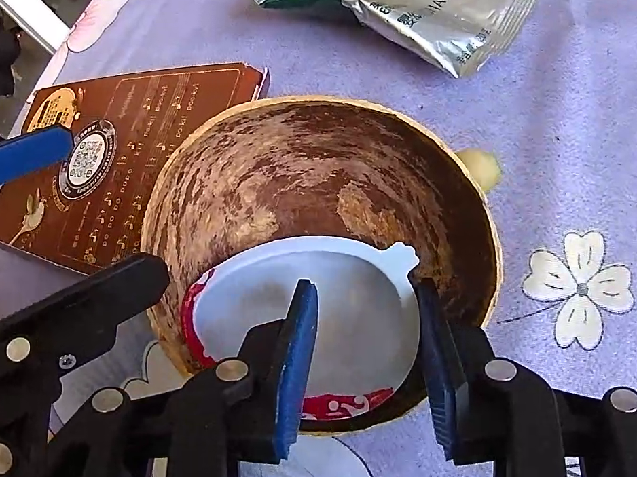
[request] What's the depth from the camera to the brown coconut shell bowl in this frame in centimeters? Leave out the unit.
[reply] 13.0
